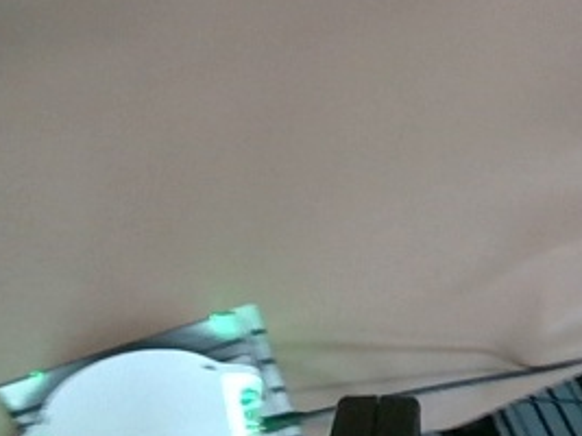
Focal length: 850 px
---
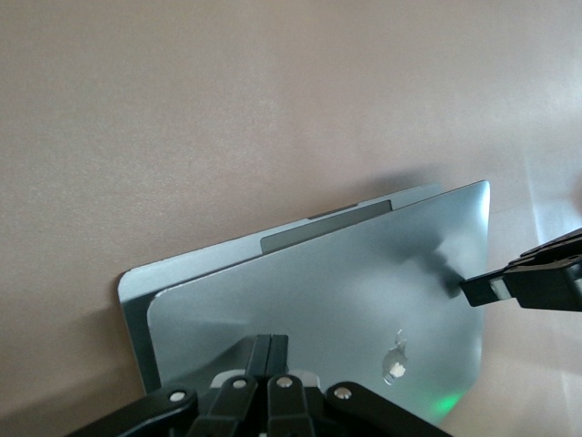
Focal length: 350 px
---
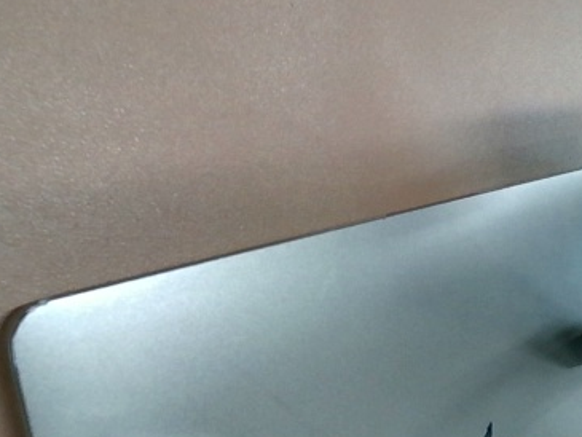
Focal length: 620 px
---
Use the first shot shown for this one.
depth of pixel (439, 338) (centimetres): 75.9
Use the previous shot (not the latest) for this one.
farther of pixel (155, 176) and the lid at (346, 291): lid at (346, 291)
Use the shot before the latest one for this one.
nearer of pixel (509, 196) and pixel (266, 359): pixel (266, 359)
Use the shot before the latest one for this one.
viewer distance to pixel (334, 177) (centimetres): 27.3
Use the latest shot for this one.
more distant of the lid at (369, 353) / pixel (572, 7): pixel (572, 7)
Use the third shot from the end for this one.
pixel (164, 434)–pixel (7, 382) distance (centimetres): 12.0
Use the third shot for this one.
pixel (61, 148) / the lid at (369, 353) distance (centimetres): 11.5
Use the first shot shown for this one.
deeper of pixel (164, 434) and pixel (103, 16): pixel (164, 434)
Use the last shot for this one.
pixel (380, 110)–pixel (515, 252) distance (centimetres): 9.3
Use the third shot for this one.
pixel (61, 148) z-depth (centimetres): 14.4
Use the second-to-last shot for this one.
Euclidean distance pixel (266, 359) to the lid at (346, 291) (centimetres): 10.2
